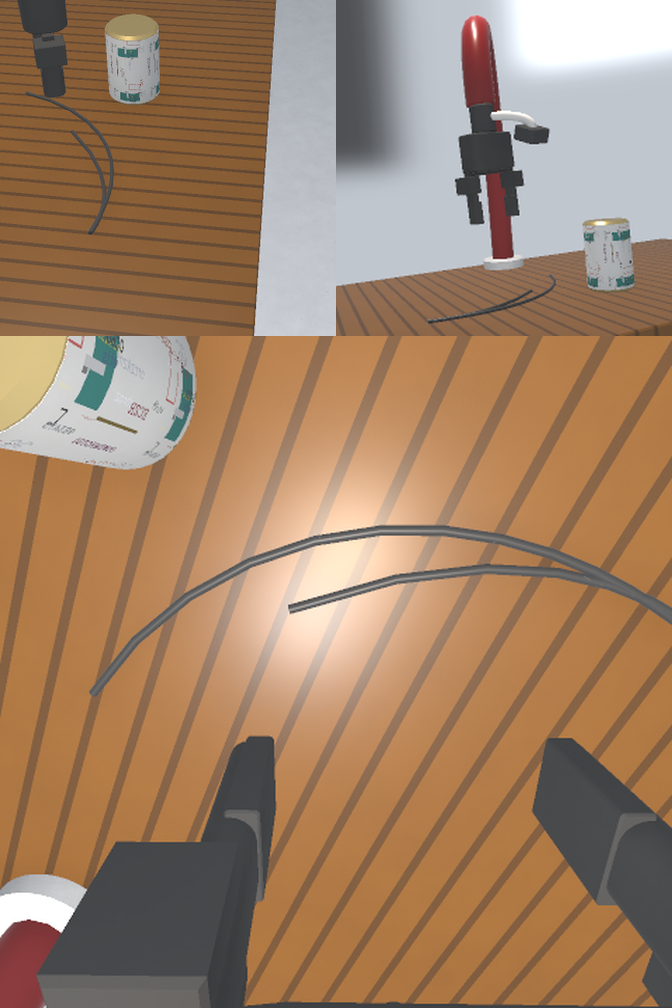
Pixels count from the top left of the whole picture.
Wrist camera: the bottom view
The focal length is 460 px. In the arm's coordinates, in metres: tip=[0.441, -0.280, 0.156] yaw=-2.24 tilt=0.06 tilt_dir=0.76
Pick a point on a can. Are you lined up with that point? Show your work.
Can: pixel (56, 373)
Where the gripper would land: (378, 651)
Gap right in the image ≈ -0.095 m
Gap up in the image ≈ 0.104 m
Image right, in the arm's axes = (cos(yaw), sin(yaw)) = (cos(-2.24), sin(-2.24)) = (-0.620, -0.784)
Image up, in the arm's axes = (-sin(yaw), cos(yaw)) = (0.784, -0.620)
Move = gap right * image right + gap up * image up = -0.095 * (-0.620, -0.784) + 0.104 * (0.784, -0.620) = (0.140, 0.010) m
Goal = tip + move = (0.441, -0.280) + (0.140, 0.010) = (0.581, -0.270) m
Distance to move = sqrt(0.140^2 + 0.010^2) = 0.140 m
Lined up (within 0.02 m)? 0.140 >= 0.02, so no
